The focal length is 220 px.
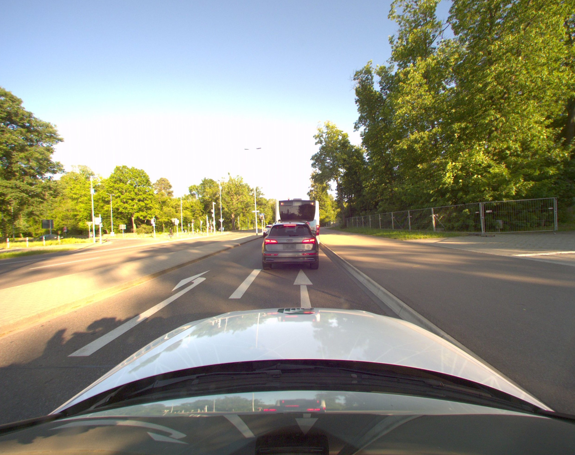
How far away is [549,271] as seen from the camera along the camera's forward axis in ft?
16.1

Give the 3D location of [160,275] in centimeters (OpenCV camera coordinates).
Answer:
(-398, 147, 715)

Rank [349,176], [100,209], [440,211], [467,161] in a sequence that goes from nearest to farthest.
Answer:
[467,161] → [440,211] → [349,176] → [100,209]

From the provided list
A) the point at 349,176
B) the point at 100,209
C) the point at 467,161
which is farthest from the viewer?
the point at 100,209

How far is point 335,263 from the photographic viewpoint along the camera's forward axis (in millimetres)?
8440

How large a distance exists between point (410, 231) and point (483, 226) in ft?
15.6

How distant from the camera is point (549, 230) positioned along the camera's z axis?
13.8 meters

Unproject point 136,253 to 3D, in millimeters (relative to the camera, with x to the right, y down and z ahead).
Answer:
(-9144, 1534, 13885)

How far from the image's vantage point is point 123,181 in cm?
6725

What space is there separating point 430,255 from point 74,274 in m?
11.6

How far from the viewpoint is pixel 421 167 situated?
1863cm

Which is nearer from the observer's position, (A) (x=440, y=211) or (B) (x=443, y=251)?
(B) (x=443, y=251)

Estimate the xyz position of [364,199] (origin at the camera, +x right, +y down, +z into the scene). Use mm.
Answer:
(12334, -4467, 35325)

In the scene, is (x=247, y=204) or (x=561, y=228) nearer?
(x=561, y=228)

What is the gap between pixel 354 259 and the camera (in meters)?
8.13

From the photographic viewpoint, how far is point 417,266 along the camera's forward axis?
623cm

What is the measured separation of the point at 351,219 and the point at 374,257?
38288mm

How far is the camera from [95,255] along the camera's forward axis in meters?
13.2

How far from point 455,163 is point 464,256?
14.3 metres

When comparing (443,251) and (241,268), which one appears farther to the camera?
(443,251)

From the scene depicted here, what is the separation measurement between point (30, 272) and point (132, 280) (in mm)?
5609

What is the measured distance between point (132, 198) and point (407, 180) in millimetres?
76804

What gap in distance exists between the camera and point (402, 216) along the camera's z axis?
24466mm
